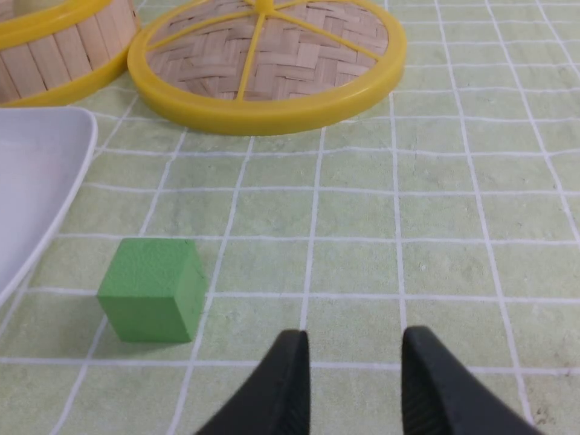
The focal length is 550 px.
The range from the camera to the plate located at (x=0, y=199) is 34 cm.
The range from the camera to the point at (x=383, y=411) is 23 cm.
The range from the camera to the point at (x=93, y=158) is 38 cm.
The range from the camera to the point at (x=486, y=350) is 24 cm.
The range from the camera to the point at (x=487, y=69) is 43 cm.
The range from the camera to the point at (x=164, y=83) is 41 cm.
